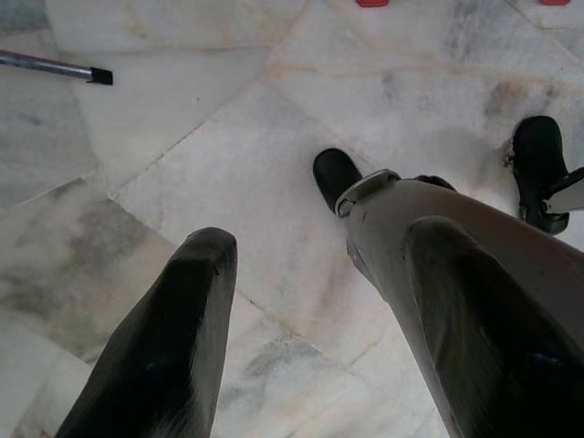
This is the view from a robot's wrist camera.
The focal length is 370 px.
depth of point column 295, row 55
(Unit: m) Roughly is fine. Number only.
0.59

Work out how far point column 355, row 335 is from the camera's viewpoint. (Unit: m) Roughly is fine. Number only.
0.68

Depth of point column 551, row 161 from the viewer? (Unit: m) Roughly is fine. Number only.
0.59

